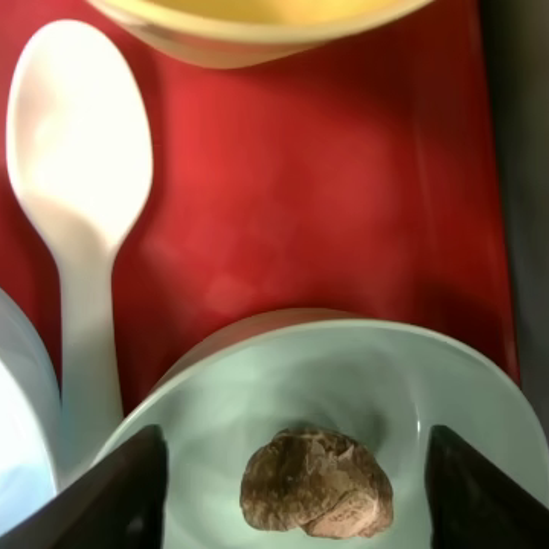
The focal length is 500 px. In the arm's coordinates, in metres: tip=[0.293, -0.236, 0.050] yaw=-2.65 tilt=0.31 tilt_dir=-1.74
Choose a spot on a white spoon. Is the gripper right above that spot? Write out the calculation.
White spoon: pixel (78, 138)
Going straight down, the gripper lands at: (263, 352)
Offset right in the image ≈ -0.045 m
Offset up in the image ≈ 0.059 m
Image right, in the arm's axes = (cos(yaw), sin(yaw)) = (cos(-2.65), sin(-2.65)) = (-0.882, -0.472)
Image up, in the arm's axes = (-sin(yaw), cos(yaw)) = (0.472, -0.882)
Move = offset right · image right + offset up · image up = -0.045 · (-0.882, -0.472) + 0.059 · (0.472, -0.882) = (0.068, -0.031) m
Target = tip + move = (0.293, -0.236) + (0.068, -0.031) = (0.361, -0.267) m
Length of the move = √(0.068² + (-0.031)²) = 0.075 m
Lined up (within 0.02 m)? 0.075 ≥ 0.02, so no
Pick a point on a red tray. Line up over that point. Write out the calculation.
Red tray: pixel (325, 203)
Going straight down, the gripper lands at: (263, 352)
Offset right in the image ≈ 0.019 m
Offset up in the image ≈ 0.043 m
Image right, in the arm's axes = (cos(yaw), sin(yaw)) = (cos(-2.65), sin(-2.65)) = (-0.882, -0.472)
Image up, in the arm's axes = (-sin(yaw), cos(yaw)) = (0.472, -0.882)
Move = offset right · image right + offset up · image up = 0.019 · (-0.882, -0.472) + 0.043 · (0.472, -0.882) = (0.004, -0.047) m
Target = tip + move = (0.293, -0.236) + (0.004, -0.047) = (0.297, -0.283) m
Length of the move = √(0.004² + (-0.047)²) = 0.047 m
Lined up to begin with (within 0.02 m)? 0.047 ≥ 0.02, so no
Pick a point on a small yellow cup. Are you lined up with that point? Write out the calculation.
Small yellow cup: pixel (214, 32)
Going straight down, the gripper lands at: (263, 352)
Offset right in the image ≈ -0.015 m
Offset up in the image ≈ 0.068 m
Image right, in the arm's axes = (cos(yaw), sin(yaw)) = (cos(-2.65), sin(-2.65)) = (-0.882, -0.472)
Image up, in the arm's axes = (-sin(yaw), cos(yaw)) = (0.472, -0.882)
Move = offset right · image right + offset up · image up = -0.015 · (-0.882, -0.472) + 0.068 · (0.472, -0.882) = (0.045, -0.053) m
Target = tip + move = (0.293, -0.236) + (0.045, -0.053) = (0.338, -0.289) m
Length of the move = √(0.045² + (-0.053)²) = 0.070 m
Lined up (within 0.02 m)? 0.070 ≥ 0.02, so no
